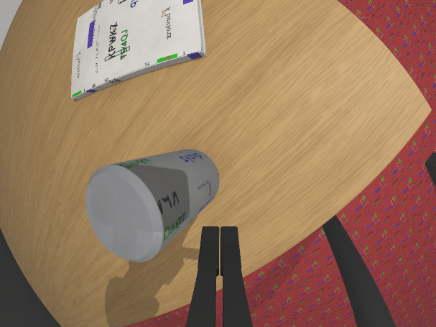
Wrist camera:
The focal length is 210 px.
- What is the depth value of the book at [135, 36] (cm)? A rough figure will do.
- 21 cm
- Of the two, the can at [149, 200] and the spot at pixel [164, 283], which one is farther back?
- the spot at pixel [164, 283]
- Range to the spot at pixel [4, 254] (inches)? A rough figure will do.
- 22 in
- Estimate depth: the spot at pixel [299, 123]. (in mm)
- 187 mm
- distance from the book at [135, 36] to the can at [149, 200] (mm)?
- 214 mm
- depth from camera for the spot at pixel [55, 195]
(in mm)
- 323 mm
